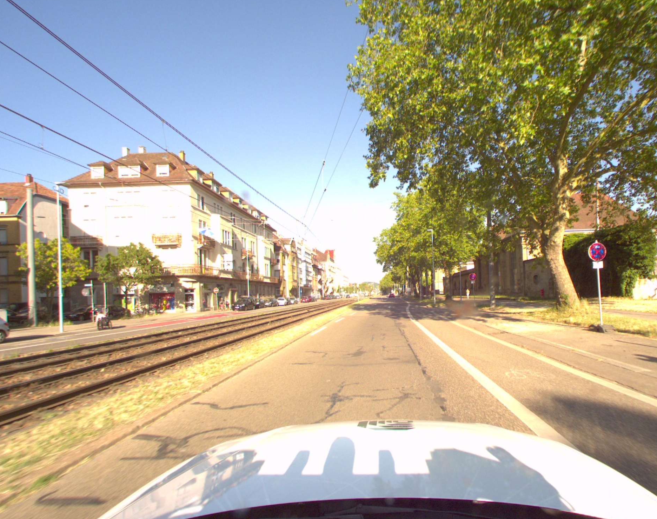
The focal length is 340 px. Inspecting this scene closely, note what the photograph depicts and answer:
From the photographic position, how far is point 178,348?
454 inches

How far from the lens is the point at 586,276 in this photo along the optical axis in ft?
87.1

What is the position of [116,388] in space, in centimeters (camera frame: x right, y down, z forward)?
(-370, 230, 656)

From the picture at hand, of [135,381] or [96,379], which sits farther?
[96,379]

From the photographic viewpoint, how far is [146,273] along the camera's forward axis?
122ft

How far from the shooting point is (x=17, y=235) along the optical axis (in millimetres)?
47096

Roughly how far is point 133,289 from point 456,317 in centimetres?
3895

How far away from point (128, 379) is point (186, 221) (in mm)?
39499

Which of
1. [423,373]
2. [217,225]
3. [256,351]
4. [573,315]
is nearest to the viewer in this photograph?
[423,373]

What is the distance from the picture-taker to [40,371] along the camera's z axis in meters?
8.78

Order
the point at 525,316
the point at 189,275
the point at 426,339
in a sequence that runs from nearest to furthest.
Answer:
the point at 426,339
the point at 525,316
the point at 189,275

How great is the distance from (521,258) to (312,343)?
38960 mm

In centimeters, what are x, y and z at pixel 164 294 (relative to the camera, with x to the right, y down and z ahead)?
(-1911, 436, 4420)

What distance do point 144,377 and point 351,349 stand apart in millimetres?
4750

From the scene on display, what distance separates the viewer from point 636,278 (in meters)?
21.1

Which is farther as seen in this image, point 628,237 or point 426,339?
point 628,237

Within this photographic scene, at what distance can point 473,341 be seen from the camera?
995 cm

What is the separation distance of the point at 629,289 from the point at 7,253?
211ft

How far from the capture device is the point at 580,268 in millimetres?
26827

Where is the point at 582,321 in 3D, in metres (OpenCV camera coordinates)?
(9.67, 2.29, 11.46)

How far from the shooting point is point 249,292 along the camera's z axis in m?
60.7

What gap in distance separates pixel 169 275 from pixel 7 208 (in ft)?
70.0

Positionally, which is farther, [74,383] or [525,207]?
[525,207]
